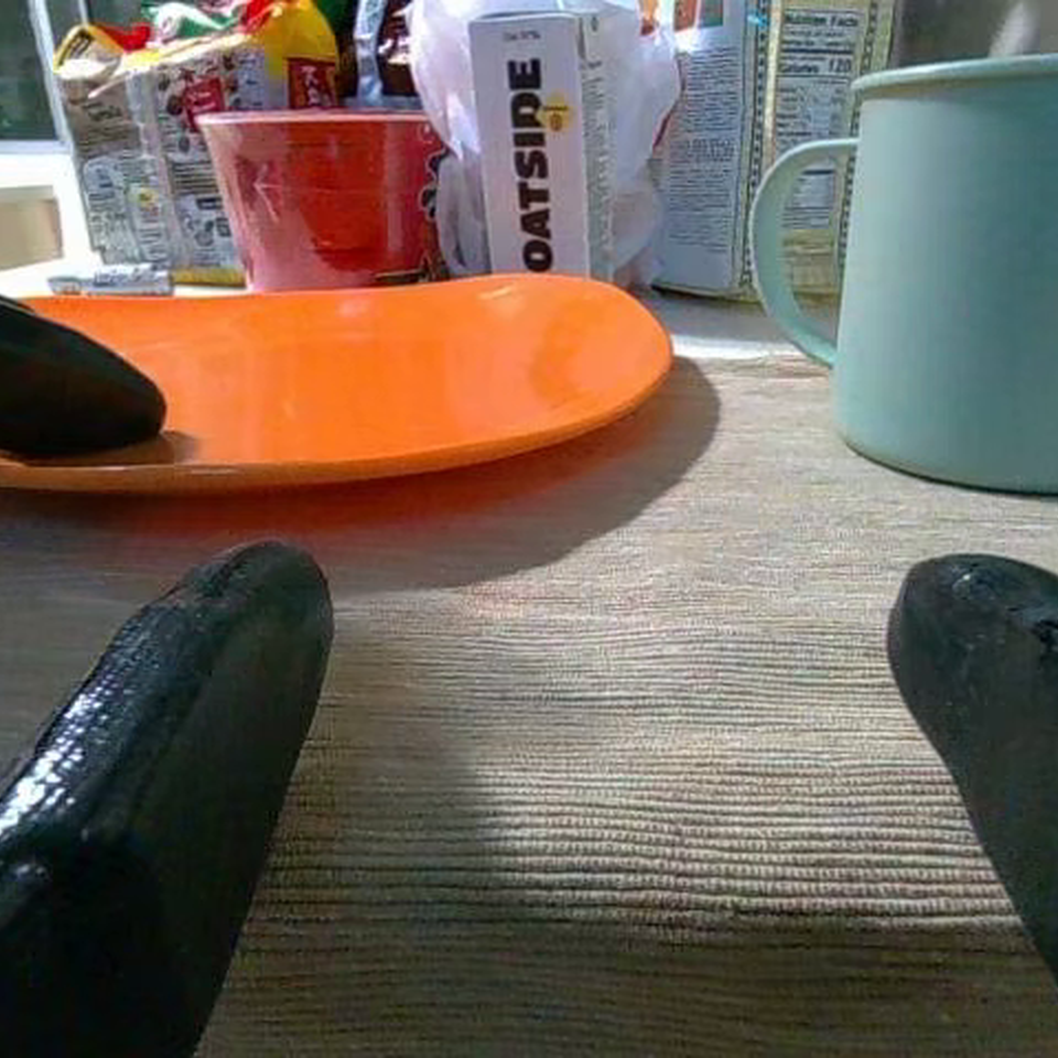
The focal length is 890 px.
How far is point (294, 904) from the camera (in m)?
0.09
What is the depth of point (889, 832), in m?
0.09
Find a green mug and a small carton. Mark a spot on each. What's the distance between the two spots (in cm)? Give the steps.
Green mug: at (1048, 252), depth: about 16.3 cm
Small carton: at (538, 71), depth: about 33.9 cm
Difference across the image: about 15.4 cm
Depth difference = 33.9 - 16.3 = 17.6 cm
Total distance = sqrt(difference across the image^2 + depth difference^2) = sqrt(15.4^2 + 17.6^2) = 23.4 cm
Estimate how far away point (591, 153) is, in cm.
35.3
